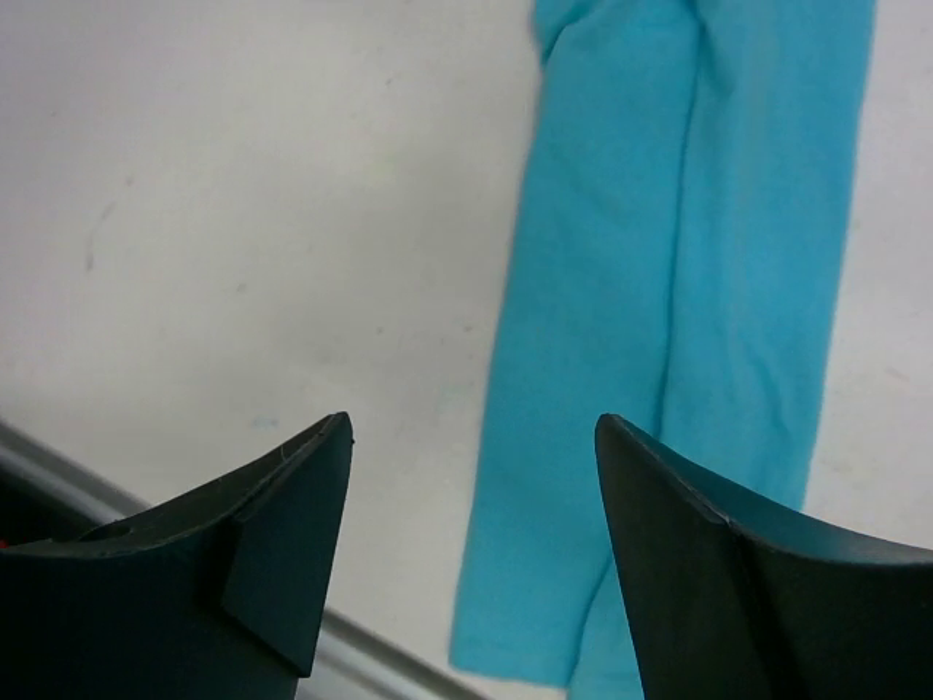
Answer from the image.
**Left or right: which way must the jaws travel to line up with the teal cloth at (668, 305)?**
right

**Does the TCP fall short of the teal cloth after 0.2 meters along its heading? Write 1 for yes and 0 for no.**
0

